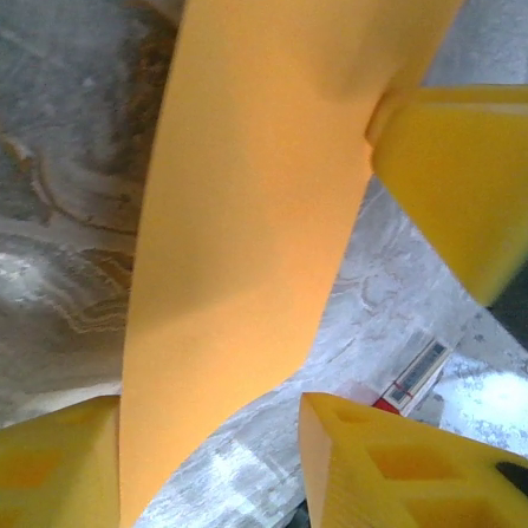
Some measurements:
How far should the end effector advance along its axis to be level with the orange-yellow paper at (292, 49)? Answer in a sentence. The along-axis distance from the fingertips to the orange-yellow paper at (292, 49) works out to 25mm.
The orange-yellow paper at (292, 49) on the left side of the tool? no
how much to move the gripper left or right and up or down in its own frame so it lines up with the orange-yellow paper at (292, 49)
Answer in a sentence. In gripper coordinates, pointing the fingers straight at the orange-yellow paper at (292, 49) calls for a shift of 15mm to the right and 68mm up.
